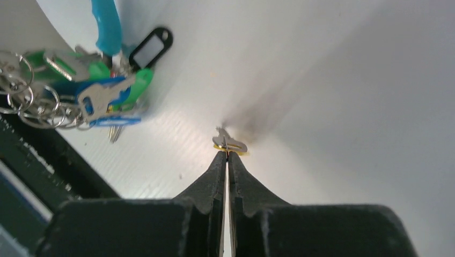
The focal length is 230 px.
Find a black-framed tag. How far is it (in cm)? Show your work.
Pixel: (155, 45)
Opposite edges: (133, 68), (169, 30)
Apparent size = √((169 - 133)² + (68 - 30)²) = 52 px
Real size ≈ 4.8 cm
Depth = focal length × real size / apparent size = 230 × 4.8 / 52 = 21.2 cm
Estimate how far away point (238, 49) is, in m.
0.19
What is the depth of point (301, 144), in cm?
19.2
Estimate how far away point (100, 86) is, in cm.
15.9
